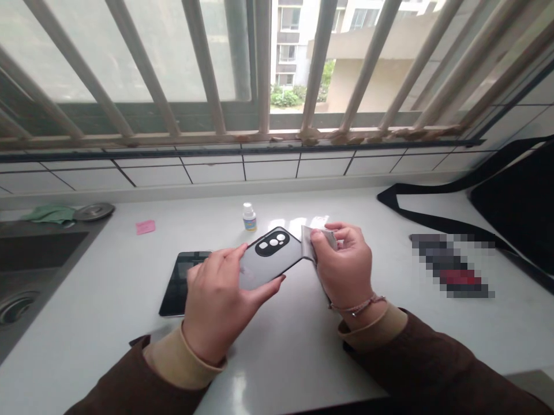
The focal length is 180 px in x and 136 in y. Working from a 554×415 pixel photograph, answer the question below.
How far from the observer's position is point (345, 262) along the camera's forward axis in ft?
0.835

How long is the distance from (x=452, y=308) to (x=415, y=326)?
189mm

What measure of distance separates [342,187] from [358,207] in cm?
9.4

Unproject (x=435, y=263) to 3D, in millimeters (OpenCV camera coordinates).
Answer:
(338, 159, 410)

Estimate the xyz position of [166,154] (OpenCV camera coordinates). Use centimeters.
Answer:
(-26.0, -16.6, 42.4)

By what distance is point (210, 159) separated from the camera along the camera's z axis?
456 mm

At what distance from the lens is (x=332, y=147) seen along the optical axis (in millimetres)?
481

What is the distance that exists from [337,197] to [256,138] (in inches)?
12.64

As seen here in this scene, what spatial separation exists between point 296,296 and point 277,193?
0.342 metres

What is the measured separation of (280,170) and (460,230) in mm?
485

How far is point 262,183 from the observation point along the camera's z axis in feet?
1.765

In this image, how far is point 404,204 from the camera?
0.509 m

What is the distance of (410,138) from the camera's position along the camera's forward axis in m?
0.497

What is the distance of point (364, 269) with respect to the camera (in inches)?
10.23

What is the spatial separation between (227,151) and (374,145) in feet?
1.254

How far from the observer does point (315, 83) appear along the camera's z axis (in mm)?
364

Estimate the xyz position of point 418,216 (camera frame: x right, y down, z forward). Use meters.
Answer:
(0.367, 0.033, 0.499)

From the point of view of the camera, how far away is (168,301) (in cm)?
29.8
